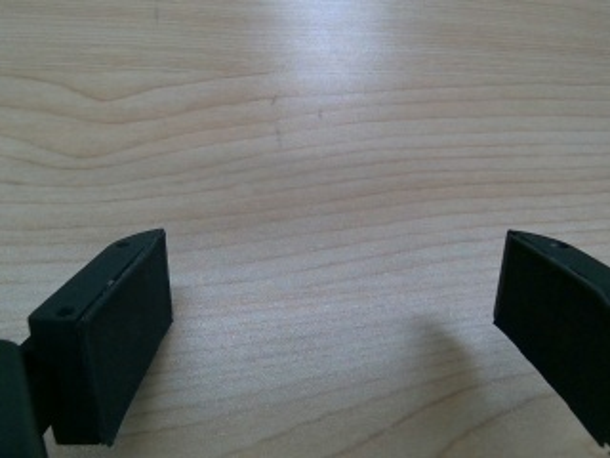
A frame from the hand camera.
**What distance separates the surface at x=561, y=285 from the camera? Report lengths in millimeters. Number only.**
76

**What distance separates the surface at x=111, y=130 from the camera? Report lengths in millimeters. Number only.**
132

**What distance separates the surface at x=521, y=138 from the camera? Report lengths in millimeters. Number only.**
154

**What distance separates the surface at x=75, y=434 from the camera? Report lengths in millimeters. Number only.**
65

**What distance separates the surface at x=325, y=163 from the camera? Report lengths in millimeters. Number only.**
136

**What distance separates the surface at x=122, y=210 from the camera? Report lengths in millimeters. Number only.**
118

